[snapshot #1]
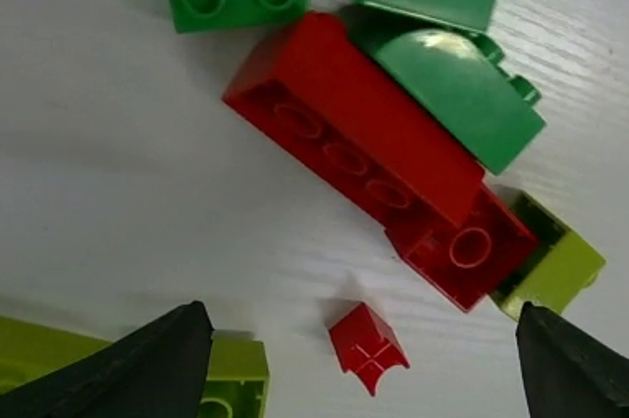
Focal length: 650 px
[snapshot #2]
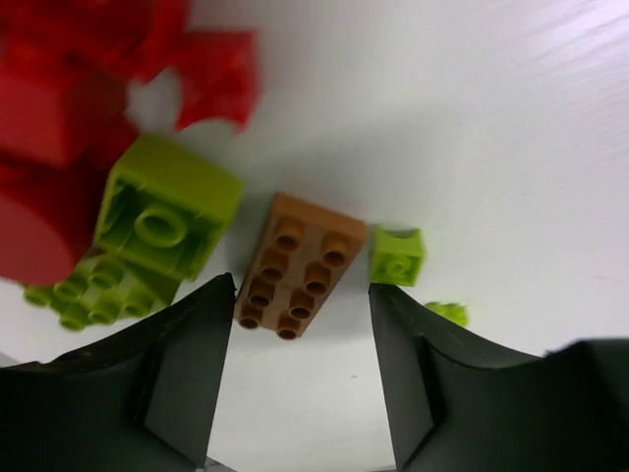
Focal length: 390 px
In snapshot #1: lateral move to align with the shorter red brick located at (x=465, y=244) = 3.0 cm right
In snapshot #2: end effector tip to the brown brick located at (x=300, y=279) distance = 1.5 cm
